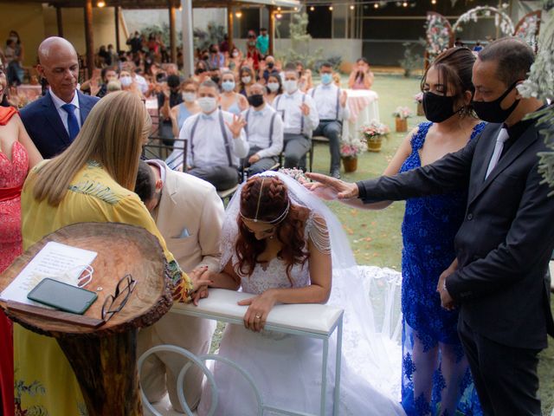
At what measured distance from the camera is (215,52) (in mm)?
18891

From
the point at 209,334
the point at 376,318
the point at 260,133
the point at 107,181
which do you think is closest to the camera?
the point at 107,181

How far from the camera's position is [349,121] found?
1121 cm

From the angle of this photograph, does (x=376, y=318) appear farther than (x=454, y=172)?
Yes

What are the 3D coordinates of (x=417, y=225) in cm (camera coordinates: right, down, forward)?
(68, 9, 281)

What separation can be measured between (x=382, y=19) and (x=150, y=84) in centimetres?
2261

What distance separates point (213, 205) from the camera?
2873 mm

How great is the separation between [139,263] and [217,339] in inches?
95.9

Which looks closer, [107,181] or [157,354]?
[107,181]

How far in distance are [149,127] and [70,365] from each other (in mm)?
893

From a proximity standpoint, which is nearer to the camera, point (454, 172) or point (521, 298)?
point (521, 298)

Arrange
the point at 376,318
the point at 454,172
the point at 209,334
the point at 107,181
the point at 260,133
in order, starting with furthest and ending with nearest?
the point at 260,133, the point at 376,318, the point at 209,334, the point at 454,172, the point at 107,181

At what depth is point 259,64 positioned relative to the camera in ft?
59.8

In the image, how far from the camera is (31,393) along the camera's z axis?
7.05ft

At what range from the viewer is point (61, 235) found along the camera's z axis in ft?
6.34

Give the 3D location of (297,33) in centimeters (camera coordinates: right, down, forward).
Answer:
(105, -899, 3014)

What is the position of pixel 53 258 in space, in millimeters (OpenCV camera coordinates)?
(-710, 161, 1854)

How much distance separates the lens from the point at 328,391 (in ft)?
8.76

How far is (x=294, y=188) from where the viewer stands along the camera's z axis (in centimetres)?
269

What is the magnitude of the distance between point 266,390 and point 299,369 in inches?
7.1

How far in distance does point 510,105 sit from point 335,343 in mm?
1324

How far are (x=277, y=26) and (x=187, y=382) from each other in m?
31.2

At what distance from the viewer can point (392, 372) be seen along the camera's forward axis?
344 cm
